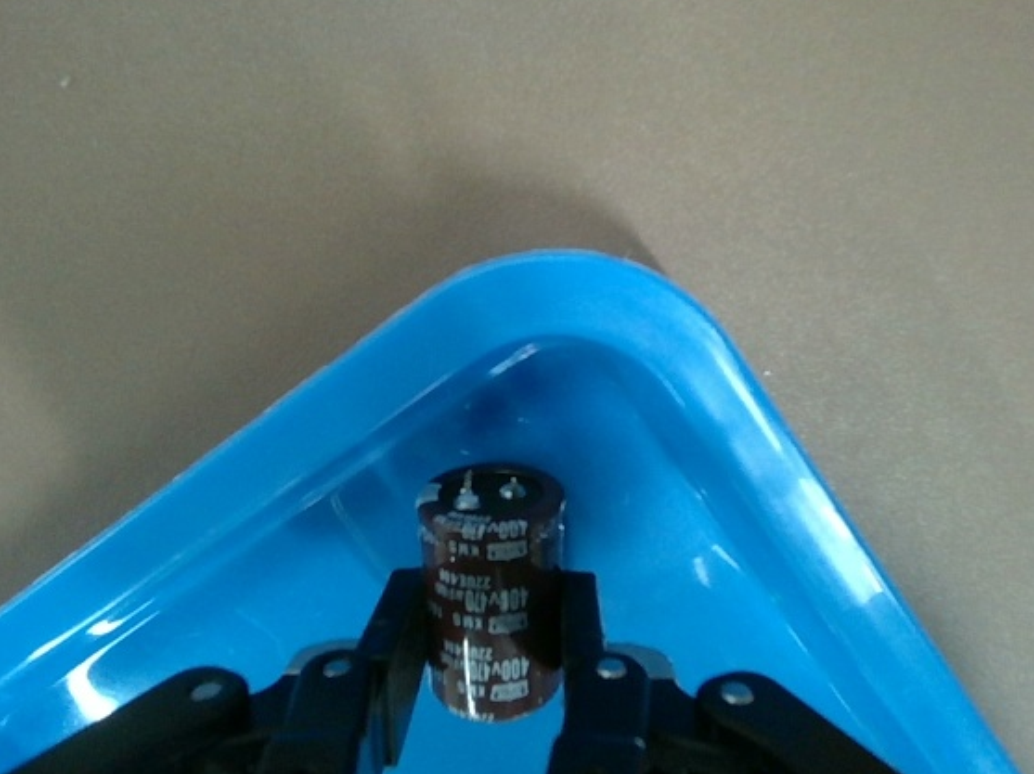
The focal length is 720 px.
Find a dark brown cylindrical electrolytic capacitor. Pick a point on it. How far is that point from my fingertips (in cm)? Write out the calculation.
Where the fingertips would meet: pixel (491, 638), depth ≈ 16.4 cm
Dark brown cylindrical electrolytic capacitor: pixel (491, 520), depth ≈ 13.3 cm
Forward = object depth − fingertip depth = 13.3 − 16.4 = -3.1 cm
Right of the fingertips ≈ 0.2 cm
Down from the fingertips ≈ -3.4 cm
Straight-line distance = √(forward² + right² + down²) = √((-3.1)² + 0.2² + (-3.4)²) = 4.6 cm
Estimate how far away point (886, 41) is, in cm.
13.5
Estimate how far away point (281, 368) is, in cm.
16.0
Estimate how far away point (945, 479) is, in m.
0.160
